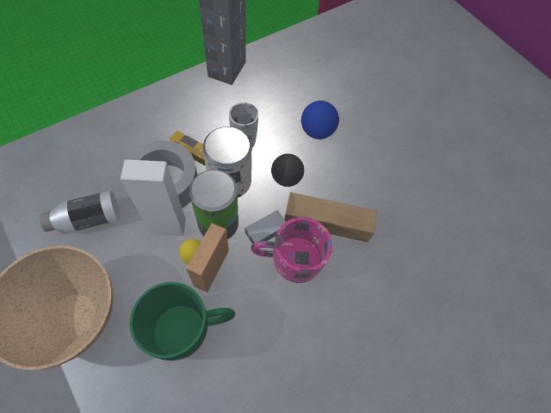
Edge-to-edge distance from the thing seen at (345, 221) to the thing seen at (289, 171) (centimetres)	2.0
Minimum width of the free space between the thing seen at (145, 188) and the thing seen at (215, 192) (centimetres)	2.1
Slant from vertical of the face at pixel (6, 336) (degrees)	23
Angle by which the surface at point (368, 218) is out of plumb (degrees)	90
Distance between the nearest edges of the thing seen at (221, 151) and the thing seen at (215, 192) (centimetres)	1.3
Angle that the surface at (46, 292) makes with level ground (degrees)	51
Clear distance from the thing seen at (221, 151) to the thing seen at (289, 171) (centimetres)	3.4
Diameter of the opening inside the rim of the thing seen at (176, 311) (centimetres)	8.6
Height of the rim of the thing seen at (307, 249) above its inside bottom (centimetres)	6.7
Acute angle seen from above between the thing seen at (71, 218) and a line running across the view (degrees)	18
